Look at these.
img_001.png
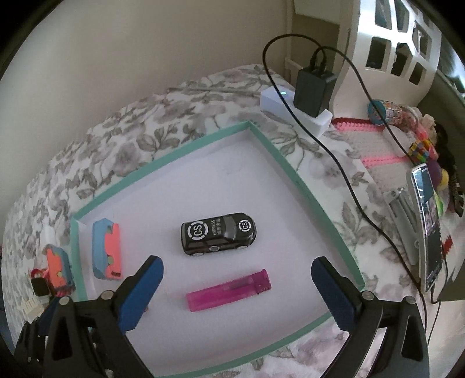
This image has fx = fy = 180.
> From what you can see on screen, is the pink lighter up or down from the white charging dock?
Down.
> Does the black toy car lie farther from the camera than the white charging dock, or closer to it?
Closer.
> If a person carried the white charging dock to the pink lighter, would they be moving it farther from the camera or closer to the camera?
Closer.
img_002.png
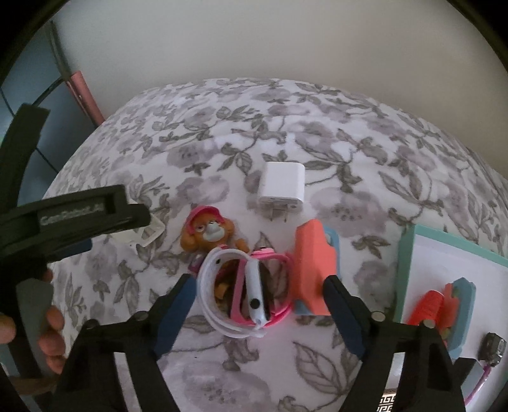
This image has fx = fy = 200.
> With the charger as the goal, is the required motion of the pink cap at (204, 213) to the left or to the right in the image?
Right.
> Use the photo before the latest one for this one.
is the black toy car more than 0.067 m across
No.
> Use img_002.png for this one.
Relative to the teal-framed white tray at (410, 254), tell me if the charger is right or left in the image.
Left.
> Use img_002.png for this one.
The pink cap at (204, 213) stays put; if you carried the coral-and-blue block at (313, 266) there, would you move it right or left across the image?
Left.
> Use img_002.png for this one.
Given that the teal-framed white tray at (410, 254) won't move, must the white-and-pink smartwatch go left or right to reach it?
Right.
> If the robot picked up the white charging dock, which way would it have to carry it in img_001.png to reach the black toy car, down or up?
Down.
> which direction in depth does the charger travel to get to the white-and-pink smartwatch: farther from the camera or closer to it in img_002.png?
Closer.
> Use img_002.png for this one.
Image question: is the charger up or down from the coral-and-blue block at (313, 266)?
Up.
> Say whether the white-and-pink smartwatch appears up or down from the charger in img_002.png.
Down.
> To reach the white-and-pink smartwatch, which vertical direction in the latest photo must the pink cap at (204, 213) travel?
Down.
